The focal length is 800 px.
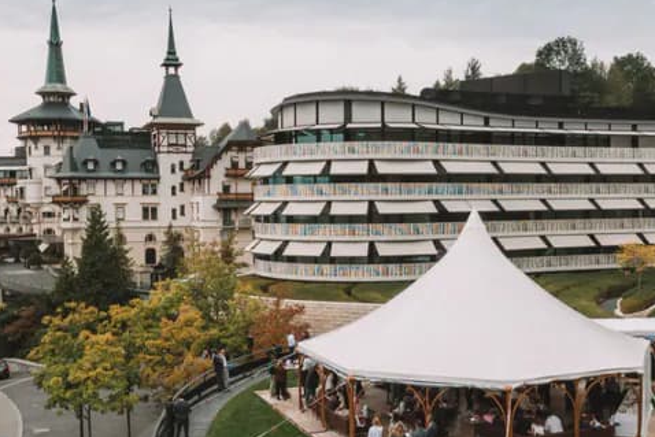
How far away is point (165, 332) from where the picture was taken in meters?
34.0

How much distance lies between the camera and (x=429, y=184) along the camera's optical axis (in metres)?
53.3

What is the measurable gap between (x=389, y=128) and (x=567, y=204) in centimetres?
1503

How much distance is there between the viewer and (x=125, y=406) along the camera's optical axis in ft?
106

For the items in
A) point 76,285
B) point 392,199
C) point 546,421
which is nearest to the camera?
point 546,421

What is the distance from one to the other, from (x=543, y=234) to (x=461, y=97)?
11572 millimetres

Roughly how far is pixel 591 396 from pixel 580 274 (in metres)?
35.6

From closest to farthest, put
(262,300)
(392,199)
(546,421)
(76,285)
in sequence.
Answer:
(546,421)
(262,300)
(392,199)
(76,285)

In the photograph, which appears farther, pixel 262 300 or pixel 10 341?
pixel 10 341

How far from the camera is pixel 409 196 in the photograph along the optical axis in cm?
5228

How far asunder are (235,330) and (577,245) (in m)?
31.0

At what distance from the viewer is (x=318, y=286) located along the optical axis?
1973 inches

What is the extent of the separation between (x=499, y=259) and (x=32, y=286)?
55.6 m

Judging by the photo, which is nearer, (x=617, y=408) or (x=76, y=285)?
(x=617, y=408)

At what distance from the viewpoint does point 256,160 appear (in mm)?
57693

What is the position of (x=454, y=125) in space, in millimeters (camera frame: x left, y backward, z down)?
(-8802, -55567, -6460)

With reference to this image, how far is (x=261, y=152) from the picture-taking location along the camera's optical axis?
187 feet

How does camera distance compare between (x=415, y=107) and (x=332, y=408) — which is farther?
(x=415, y=107)

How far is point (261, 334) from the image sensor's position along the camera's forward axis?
36.9m

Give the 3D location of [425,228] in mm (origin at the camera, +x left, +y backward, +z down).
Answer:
(-6524, -53136, 639)

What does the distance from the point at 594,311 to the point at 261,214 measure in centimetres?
2513

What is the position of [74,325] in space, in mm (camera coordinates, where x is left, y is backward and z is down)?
(11748, -37660, 4982)

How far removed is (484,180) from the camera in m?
57.5
